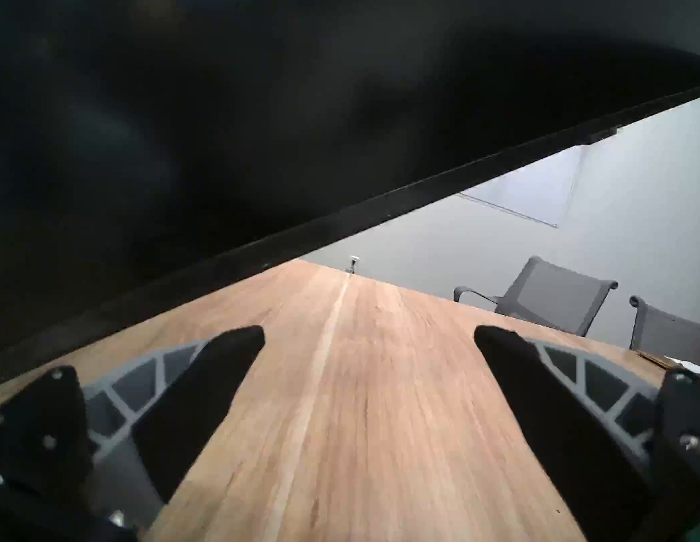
Question: What is the direct line distance between the monitor near <177, 100> and pixel <112, 111>?
Answer: approximately 24 millimeters

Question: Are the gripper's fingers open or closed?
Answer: The gripper's fingers are open, with a gap between them.

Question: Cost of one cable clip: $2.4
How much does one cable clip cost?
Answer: $2.4

Question: Is pixel <229, 259> nearer than 200 millimeters to the camera or not? True or false?
Answer: true

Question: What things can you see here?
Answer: Gripper fingers, wooden table, dark panel, grey chairs, pale wall

Question: I want to know how far pixel <291, 53> is from the camera.
Answer: approximately 122 millimeters

Question: From the camera's point of view, which is nearer: pixel <475, 311> or the monitor near <177, 100>?
Answer: the monitor near <177, 100>

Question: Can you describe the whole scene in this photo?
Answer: A two-fingered gripper reaches over a wooden table in a room with pale walls. A big dark panel with a slanted lower edge fills the top of the view. Grey office chairs stand on the far right side of the table.

